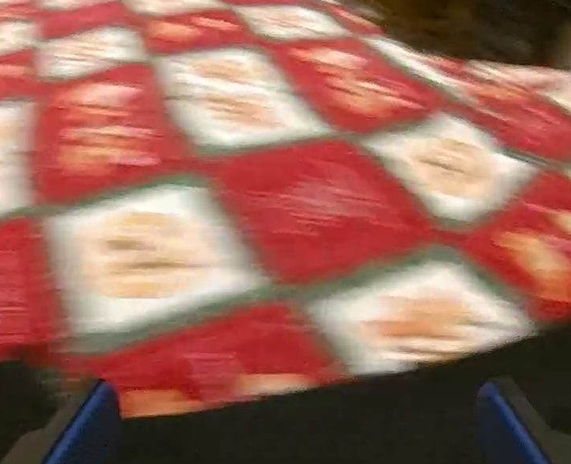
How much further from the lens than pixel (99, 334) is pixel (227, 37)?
21.0 centimetres.

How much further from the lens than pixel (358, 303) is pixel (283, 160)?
6.8 centimetres.

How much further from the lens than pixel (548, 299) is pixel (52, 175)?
4.8 centimetres.

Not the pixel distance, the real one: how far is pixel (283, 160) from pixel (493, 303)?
14.2 centimetres.

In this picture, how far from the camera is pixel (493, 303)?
21.5 centimetres.

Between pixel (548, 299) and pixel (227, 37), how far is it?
33.1 centimetres.

